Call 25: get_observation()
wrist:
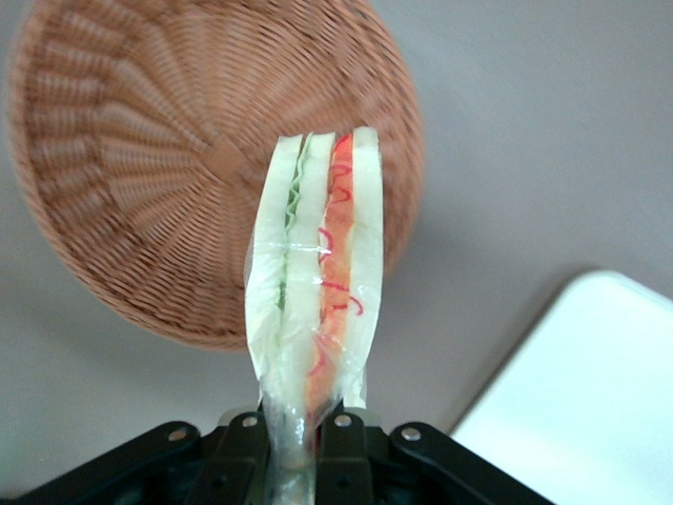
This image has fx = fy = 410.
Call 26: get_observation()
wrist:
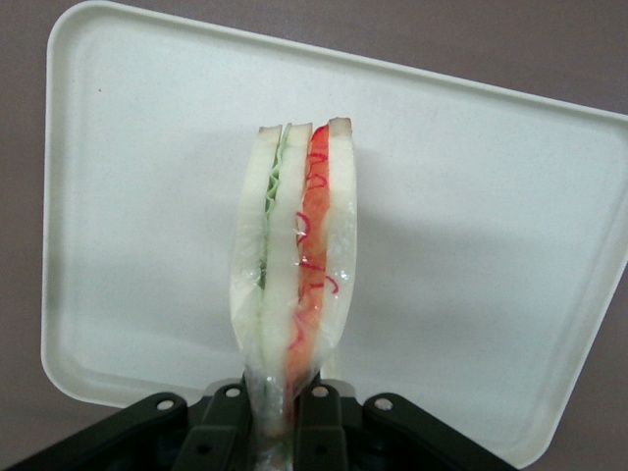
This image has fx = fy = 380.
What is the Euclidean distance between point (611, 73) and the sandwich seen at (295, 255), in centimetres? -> Approx. 23.3 centimeters.
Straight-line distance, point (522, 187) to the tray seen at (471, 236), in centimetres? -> Approx. 4.5 centimeters.
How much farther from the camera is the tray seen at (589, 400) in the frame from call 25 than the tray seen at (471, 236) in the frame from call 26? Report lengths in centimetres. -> 12.8 centimeters.
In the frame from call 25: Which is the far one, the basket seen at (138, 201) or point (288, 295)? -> The basket seen at (138, 201).
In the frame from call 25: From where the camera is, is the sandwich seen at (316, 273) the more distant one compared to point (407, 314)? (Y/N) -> N.
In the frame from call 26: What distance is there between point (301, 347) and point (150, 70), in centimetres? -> Approx. 19.8 centimeters.
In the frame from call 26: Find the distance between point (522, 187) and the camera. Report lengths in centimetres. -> Approx. 24.7 centimeters.
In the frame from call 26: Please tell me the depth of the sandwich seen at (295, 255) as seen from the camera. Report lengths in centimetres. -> Approx. 14.3 centimeters.
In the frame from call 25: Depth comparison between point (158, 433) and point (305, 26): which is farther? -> Point (305, 26).
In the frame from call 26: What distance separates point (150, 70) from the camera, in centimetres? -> Approx. 23.1 centimeters.
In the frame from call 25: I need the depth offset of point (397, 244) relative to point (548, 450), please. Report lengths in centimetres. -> Approx. -12.0 centimeters.
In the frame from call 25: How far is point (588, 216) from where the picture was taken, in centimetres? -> Approx. 32.8 centimeters.
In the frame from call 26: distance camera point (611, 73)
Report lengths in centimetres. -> Approx. 23.1 centimeters.
